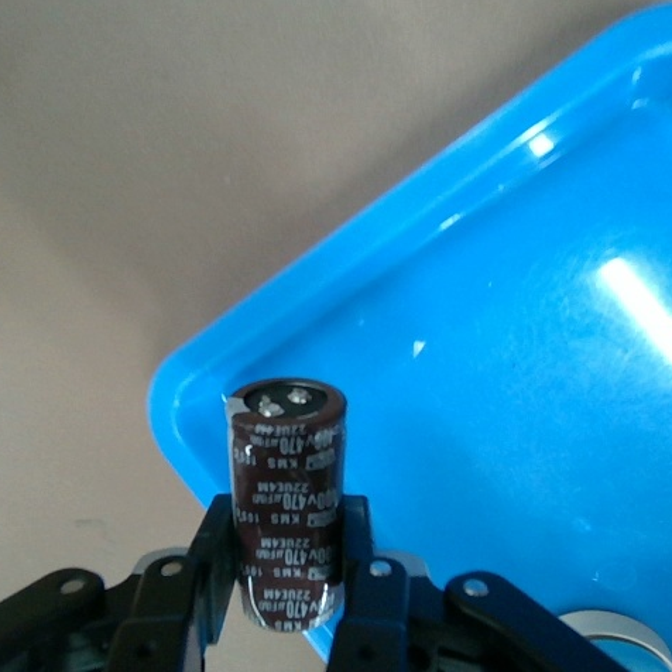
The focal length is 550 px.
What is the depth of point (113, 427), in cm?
28.3
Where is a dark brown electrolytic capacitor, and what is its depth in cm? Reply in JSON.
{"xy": [285, 490], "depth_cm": 12.8}
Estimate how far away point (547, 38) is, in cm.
19.1
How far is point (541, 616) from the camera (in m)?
0.101
